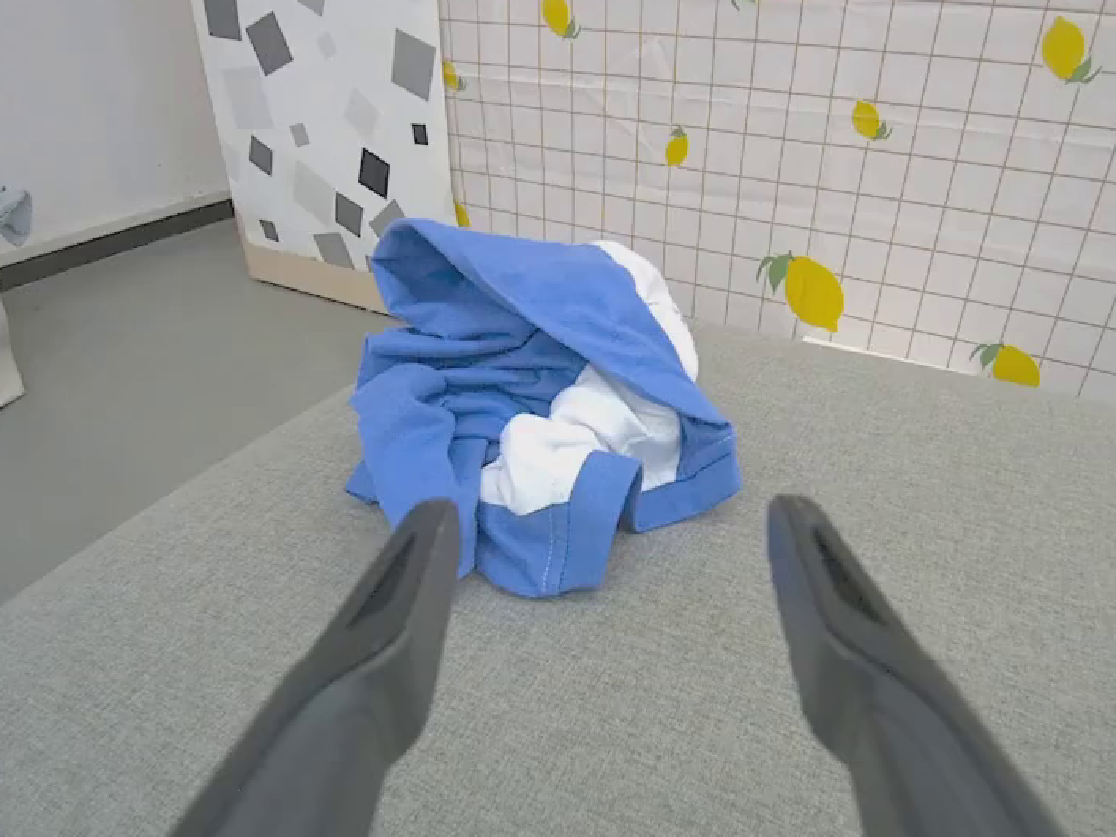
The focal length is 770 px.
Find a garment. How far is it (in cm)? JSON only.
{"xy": [518, 442], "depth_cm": 30.4}
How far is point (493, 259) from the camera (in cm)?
34.3
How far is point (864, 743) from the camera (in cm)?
7.7
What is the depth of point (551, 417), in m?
0.334
